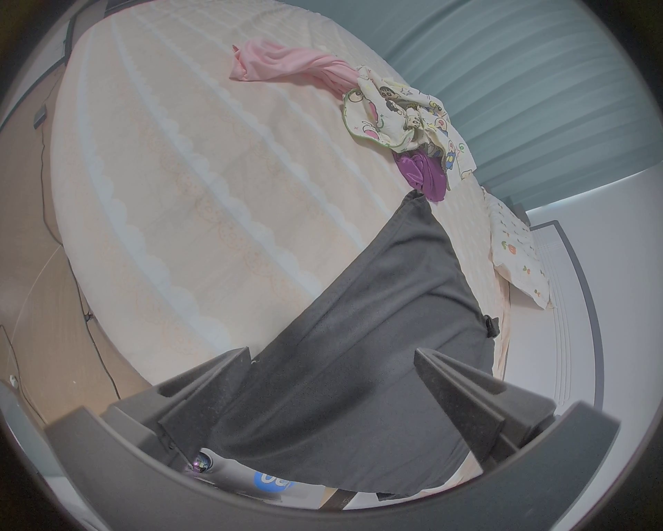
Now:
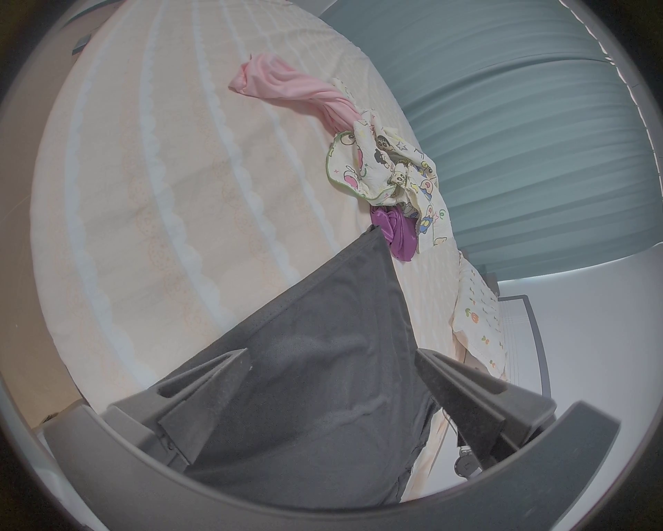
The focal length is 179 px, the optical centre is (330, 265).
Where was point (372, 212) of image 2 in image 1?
[397, 160]
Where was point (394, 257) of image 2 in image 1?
[428, 200]
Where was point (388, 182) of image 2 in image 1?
[405, 127]
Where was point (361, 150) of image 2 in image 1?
[373, 103]
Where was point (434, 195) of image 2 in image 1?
[450, 131]
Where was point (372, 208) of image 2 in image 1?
[397, 157]
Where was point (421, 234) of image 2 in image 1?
[448, 171]
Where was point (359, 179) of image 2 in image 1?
[378, 131]
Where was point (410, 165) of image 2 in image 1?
[419, 107]
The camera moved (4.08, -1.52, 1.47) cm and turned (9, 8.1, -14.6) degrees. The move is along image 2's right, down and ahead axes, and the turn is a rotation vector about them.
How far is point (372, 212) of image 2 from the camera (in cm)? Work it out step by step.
In image 1: (397, 160)
Lens distortion: too large to triangulate
Depth by eye ≈ 30.6 cm
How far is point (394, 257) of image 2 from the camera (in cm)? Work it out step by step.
In image 1: (428, 200)
Lens distortion: too large to triangulate
Depth by eye ≈ 34.4 cm
